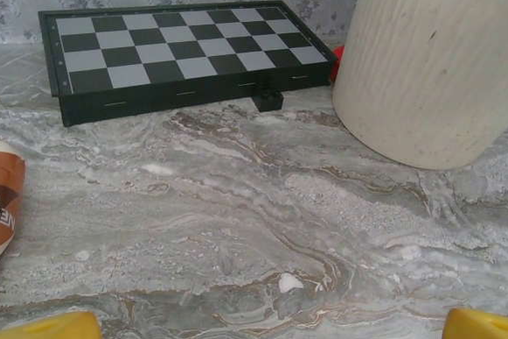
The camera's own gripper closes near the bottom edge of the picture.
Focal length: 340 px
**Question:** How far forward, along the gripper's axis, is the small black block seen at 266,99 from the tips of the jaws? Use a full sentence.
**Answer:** Along the gripper's pointing direction, the small black block seen at 266,99 lies ahead of the fingertips by 0.378 m.

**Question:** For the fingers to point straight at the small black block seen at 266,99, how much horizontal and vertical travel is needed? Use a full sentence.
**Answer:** For a straight-on approach to the small black block seen at 266,99, shift the end effector 0.004 m left and 0.001 m up.

